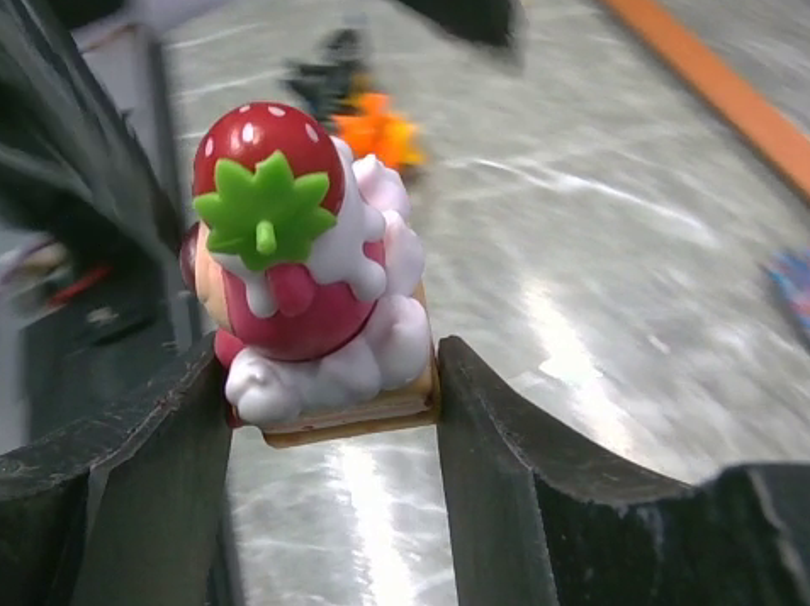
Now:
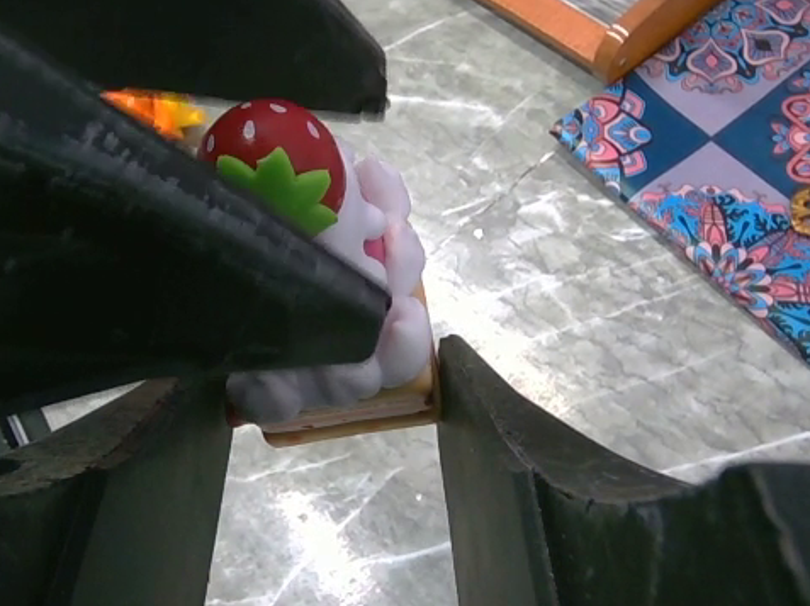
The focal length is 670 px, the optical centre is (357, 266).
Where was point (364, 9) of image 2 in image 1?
[596, 94]
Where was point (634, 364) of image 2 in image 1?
hidden
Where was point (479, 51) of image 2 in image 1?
[707, 167]
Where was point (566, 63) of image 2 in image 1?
[797, 203]
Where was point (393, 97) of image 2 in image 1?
[605, 188]
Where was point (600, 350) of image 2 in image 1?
hidden
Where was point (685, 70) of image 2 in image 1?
out of view
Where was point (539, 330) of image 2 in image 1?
[695, 456]
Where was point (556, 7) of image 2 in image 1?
[800, 145]
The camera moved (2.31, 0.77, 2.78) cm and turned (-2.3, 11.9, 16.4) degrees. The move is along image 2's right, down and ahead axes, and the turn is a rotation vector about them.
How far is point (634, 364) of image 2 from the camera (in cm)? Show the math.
In image 1: hidden, so can't triangulate
Estimated depth ≈ 30.3 cm
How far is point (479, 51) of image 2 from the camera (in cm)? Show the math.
In image 1: (707, 167)
Lens distortion: small
Corrected for the turn = (707, 167) rotated by (2.3, -11.9, -16.4) degrees = (507, 78)
Parallax in x = 507 - 479 = 28 px
Pixels from centre = 507 - 357 = 150 px
Depth = (focal length * move right - pixels from centre * move ahead) / parallax = (670 * 2.31 - 150 * 2.78) / 28 = (1547.7 - 417) / 28 = 1130.7 / 28 = 40.4 cm
